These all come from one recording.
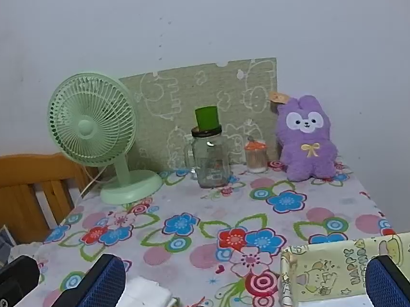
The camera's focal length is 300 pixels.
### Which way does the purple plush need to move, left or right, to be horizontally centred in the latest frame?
left

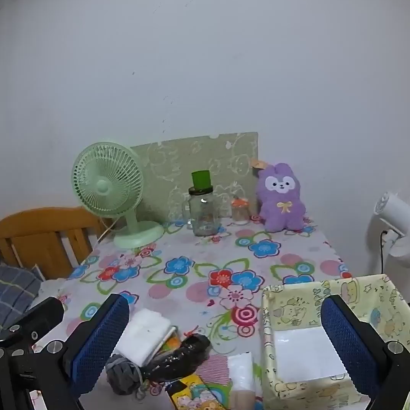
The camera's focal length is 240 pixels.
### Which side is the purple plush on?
right

